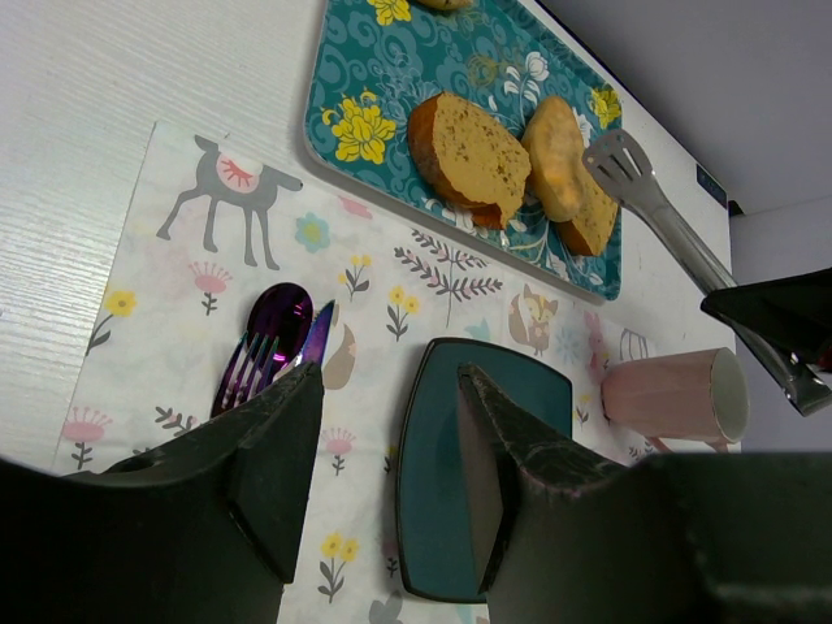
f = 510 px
With respect to the picture, does the dark teal plate at (432, 506) head down or up to reach the pink mug?

Up

The dark teal plate at (432, 506) is the target. Which way does the pink mug have to move in the image to reach it, right or left?

Left

Estimate the width of the pink mug: is it above 9 cm? (Y/N)

N

